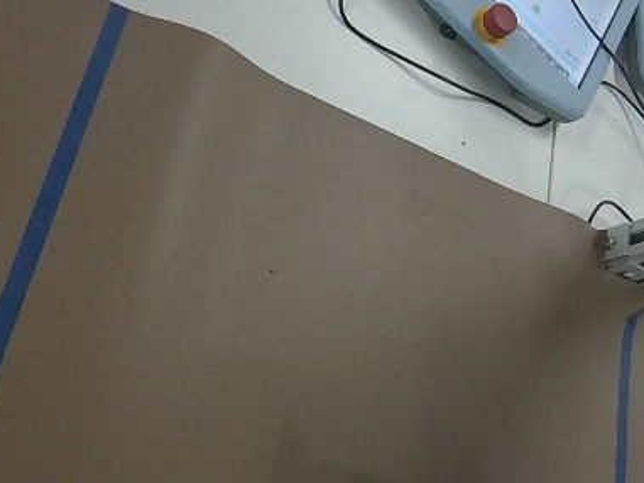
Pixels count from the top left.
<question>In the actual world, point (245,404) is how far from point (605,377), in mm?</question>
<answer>about 268 mm</answer>
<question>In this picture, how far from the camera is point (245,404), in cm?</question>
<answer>about 41.1 cm</answer>
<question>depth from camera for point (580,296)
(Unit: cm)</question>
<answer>about 54.3 cm</answer>
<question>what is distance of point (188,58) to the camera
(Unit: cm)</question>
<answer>about 44.1 cm</answer>
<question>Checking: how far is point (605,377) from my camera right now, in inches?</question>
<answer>about 21.1 in</answer>
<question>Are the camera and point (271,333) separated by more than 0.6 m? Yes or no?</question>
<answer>no</answer>
